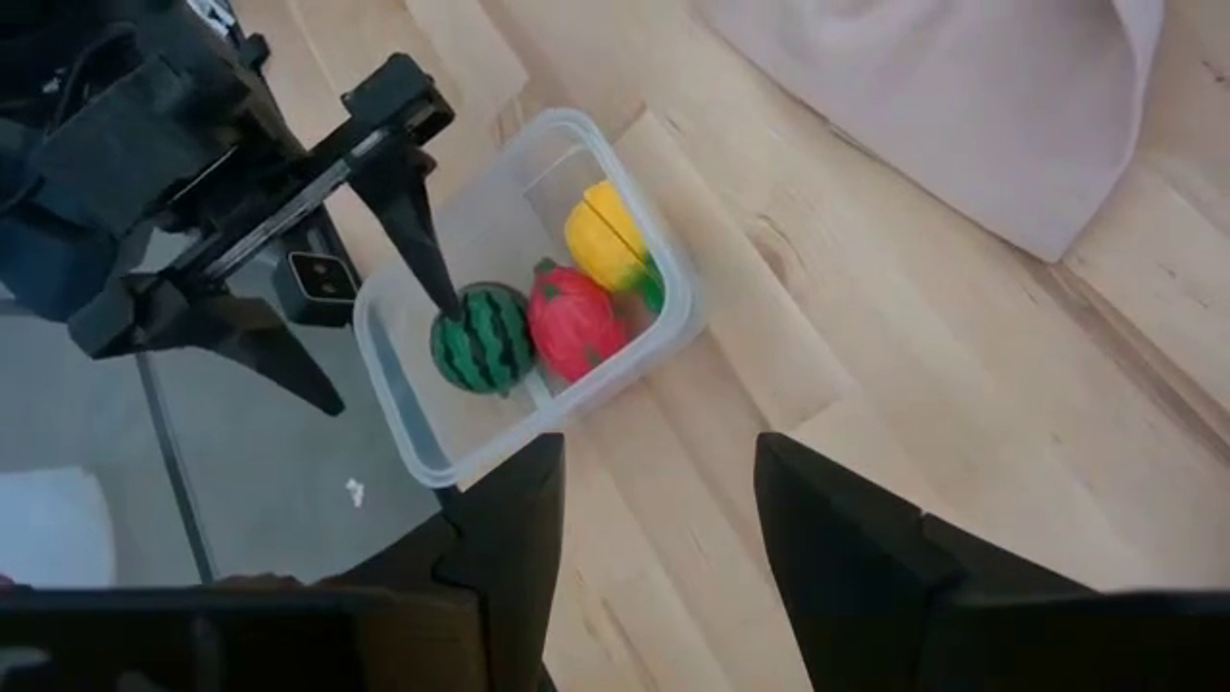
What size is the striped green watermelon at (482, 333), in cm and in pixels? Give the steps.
True span ≈ 6.0 cm
Opposite edges: (482, 283), (482, 393)
Span in pixels = 393 - 283 = 110 px
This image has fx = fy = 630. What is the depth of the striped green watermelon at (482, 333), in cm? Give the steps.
Distance = focal length · true span / span in pixels = 630 · 6.0 / 110 = 34.4 cm
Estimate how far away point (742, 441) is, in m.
0.32
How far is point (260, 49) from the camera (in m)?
0.53
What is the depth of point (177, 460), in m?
2.04
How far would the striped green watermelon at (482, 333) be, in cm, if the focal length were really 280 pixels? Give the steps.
Distance = focal length · true span / span in pixels = 280 · 6.0 / 110 = 15.3 cm
